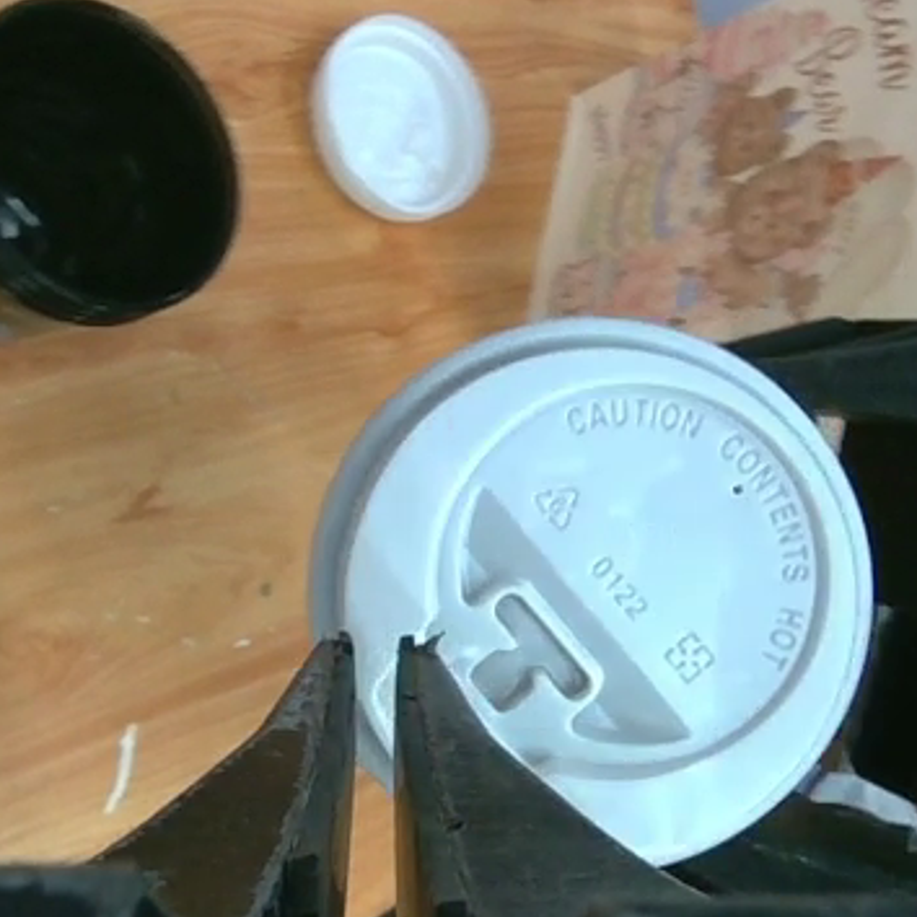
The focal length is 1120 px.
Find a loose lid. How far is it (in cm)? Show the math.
Position in the image: (400, 117)
Edge pixels: (401, 16), (401, 221)
Apparent span = 221 - 16 = 205 px
Physical span ~ 9.7 cm
Distance = focal length * physical span / apparent span = 1120 * 9.7 / 205 = 53.0 cm
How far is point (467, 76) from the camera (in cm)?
53.9
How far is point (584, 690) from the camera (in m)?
0.17
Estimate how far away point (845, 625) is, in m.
0.17
